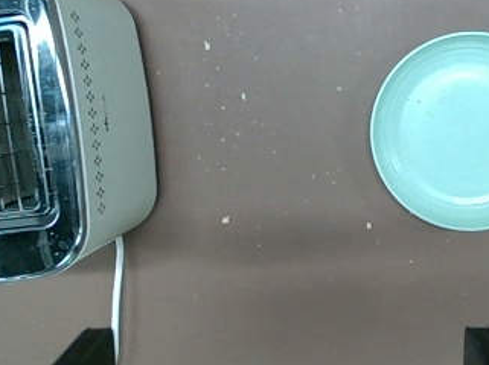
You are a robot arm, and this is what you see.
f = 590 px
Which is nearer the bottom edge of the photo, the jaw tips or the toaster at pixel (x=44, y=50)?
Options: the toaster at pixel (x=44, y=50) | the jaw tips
the jaw tips
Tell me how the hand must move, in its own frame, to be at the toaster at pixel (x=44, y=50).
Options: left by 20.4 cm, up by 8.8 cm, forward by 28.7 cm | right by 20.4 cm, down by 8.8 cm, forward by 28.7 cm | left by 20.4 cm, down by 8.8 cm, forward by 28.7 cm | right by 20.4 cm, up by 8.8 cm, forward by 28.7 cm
left by 20.4 cm, up by 8.8 cm, forward by 28.7 cm
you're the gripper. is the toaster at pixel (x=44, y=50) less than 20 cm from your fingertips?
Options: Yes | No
No
